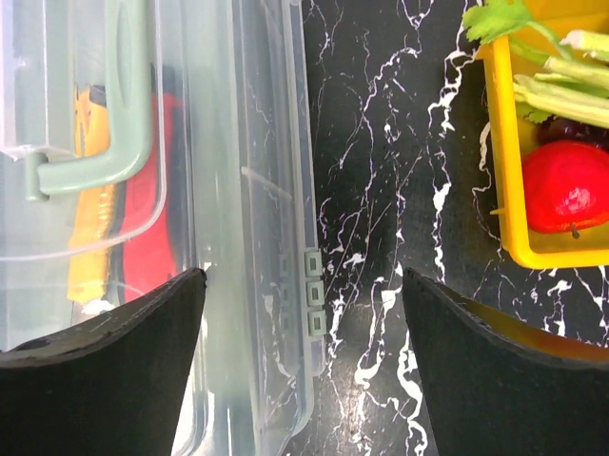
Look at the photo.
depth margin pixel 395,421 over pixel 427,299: 23.0 cm
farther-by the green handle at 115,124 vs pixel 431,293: 4.7 cm
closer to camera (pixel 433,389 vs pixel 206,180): Pixel 433,389
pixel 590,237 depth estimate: 33.3 cm
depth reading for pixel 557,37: 27.0 cm
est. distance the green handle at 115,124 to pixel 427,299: 14.7 cm
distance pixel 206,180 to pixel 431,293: 11.0 cm
